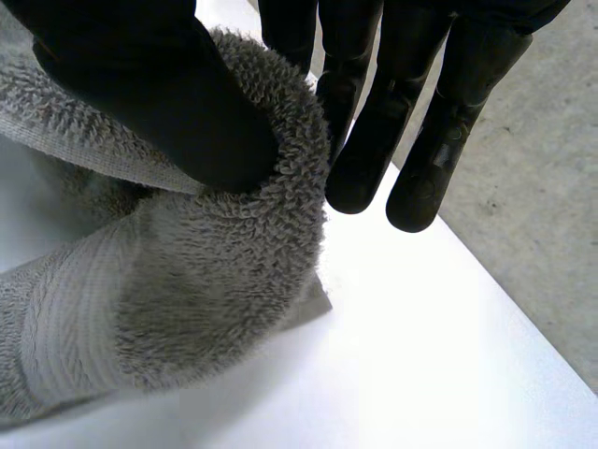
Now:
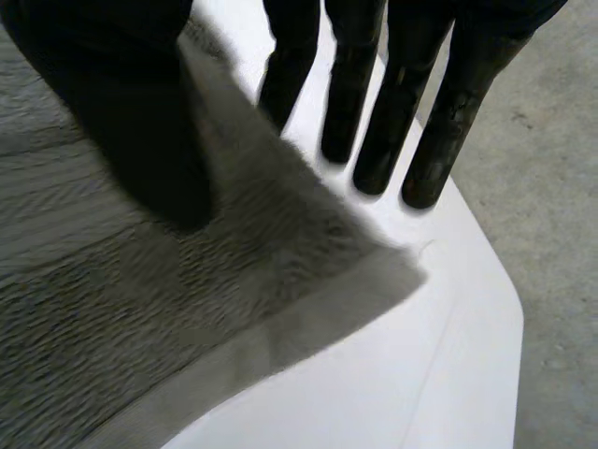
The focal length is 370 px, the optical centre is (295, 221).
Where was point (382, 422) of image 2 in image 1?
out of view
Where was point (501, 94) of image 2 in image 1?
[592, 283]
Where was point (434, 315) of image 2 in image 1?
out of view
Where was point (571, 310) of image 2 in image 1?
out of view
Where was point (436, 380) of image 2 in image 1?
out of view
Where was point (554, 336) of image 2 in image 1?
out of view
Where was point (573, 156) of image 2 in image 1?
out of view
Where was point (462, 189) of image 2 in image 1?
[573, 365]
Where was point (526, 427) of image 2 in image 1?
out of view
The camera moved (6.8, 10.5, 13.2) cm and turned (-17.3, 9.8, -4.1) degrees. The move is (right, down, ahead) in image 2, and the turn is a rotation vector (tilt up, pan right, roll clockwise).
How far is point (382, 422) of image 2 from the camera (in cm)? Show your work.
Same point in image 1: out of view, so can't triangulate
Depth by eye ≈ 21.2 cm
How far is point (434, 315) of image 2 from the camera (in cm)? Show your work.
Same point in image 1: out of view, so can't triangulate
Depth by eye ≈ 31.3 cm
